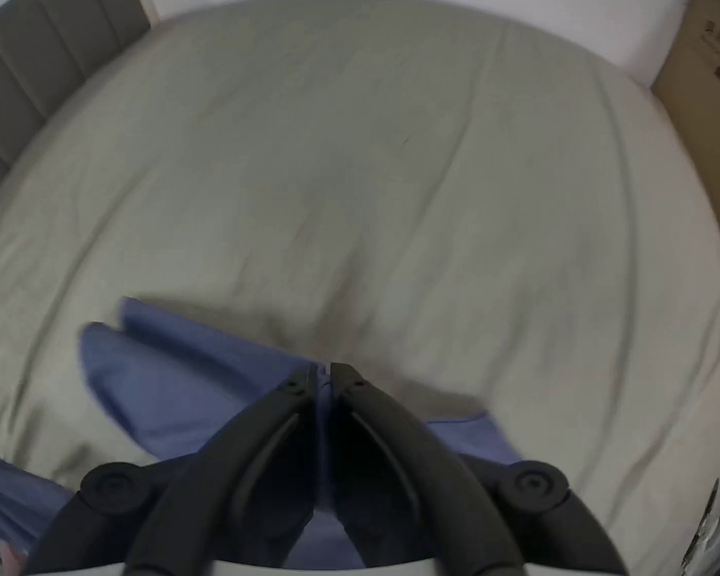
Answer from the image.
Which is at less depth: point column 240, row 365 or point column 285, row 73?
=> Point column 240, row 365
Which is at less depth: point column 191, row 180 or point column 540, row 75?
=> Point column 191, row 180
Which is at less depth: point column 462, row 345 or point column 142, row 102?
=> Point column 462, row 345
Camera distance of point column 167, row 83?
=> 29.8 cm
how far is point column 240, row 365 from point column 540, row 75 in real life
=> 51.3 cm
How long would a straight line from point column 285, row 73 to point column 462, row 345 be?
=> 35.3 cm
